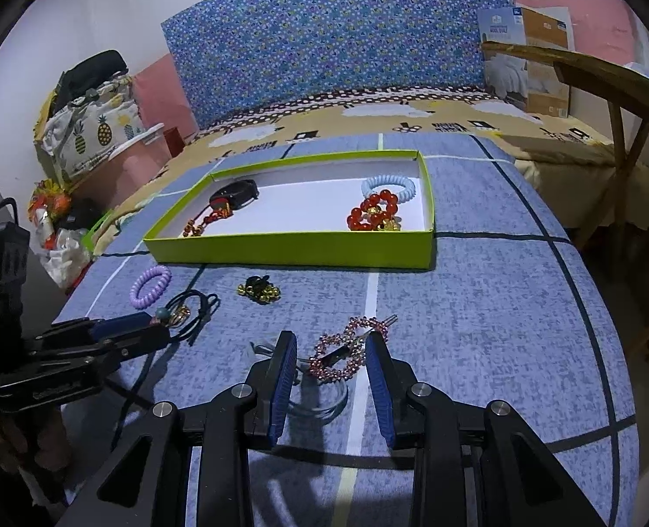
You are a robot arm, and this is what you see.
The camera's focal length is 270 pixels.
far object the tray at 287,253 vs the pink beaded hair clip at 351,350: the tray
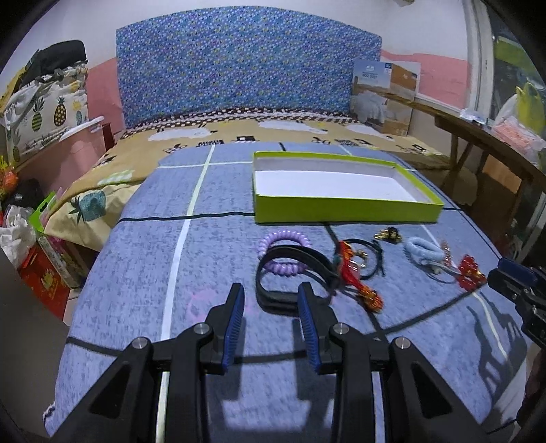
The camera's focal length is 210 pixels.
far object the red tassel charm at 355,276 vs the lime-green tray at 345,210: the lime-green tray
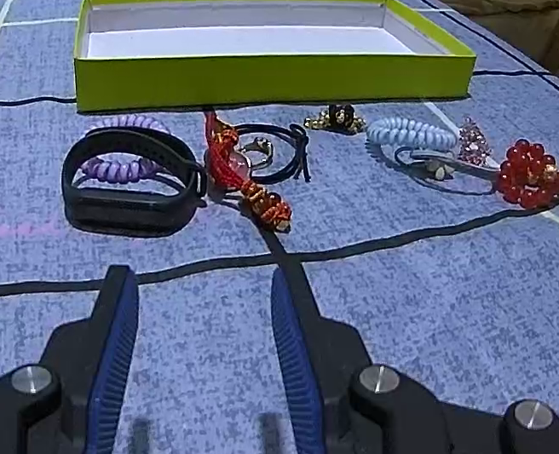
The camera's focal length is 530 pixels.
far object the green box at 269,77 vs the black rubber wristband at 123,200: the green box
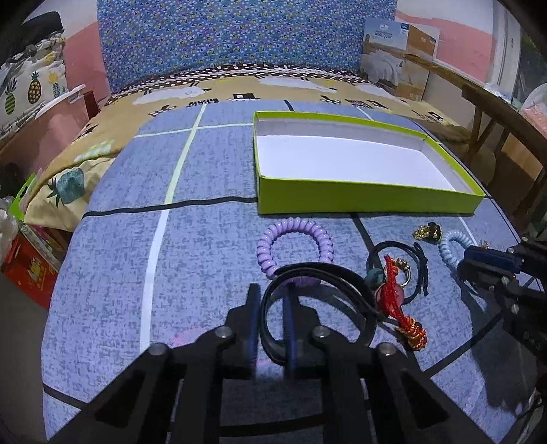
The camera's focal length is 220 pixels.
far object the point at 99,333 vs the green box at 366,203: the green box at 366,203
